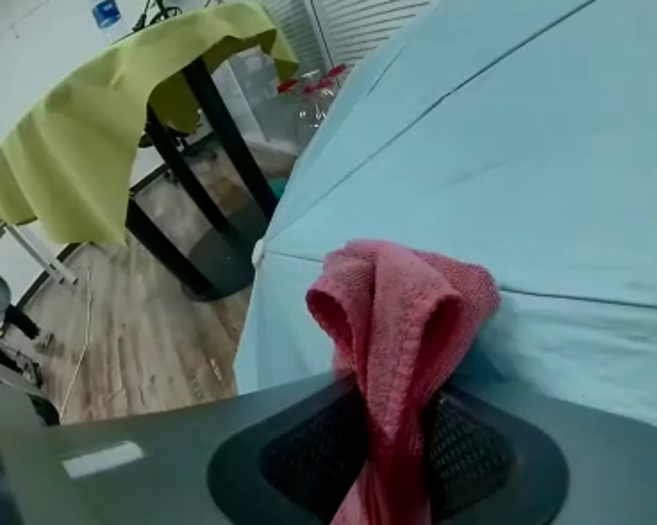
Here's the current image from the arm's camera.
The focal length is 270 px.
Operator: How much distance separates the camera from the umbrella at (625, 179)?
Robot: 0.057 m
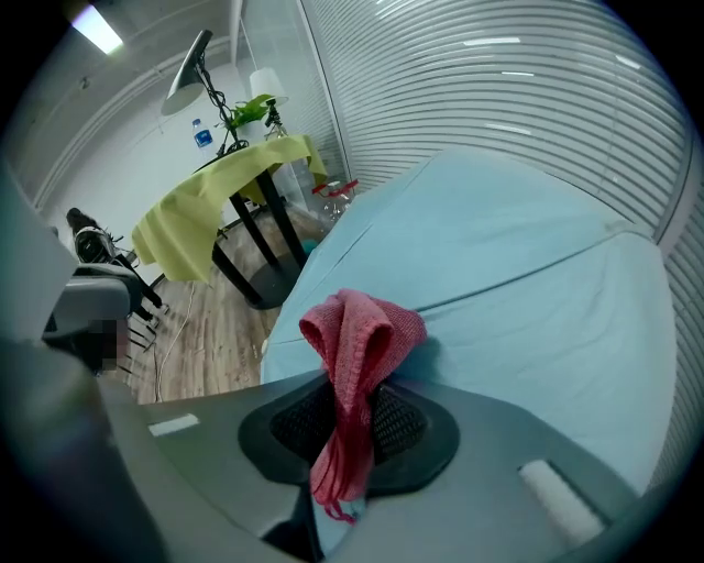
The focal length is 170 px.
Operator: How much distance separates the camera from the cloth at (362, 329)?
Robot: 0.081 m
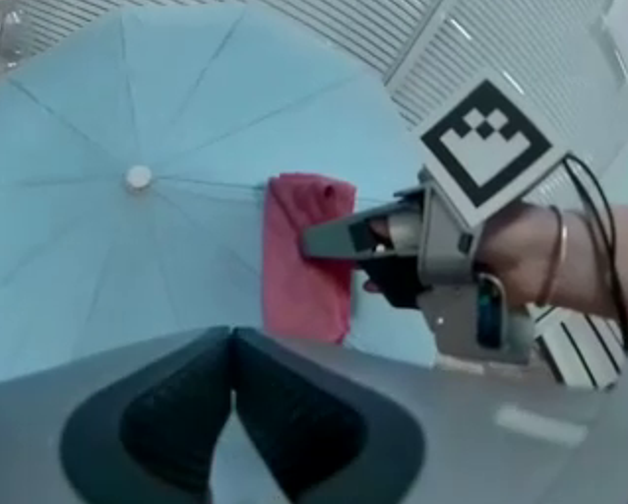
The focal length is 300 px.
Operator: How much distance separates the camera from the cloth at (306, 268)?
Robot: 0.267 m
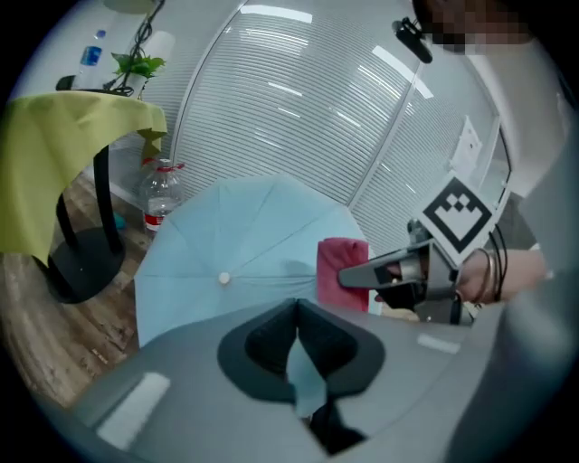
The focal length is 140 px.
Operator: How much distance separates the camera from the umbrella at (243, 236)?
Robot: 0.305 m
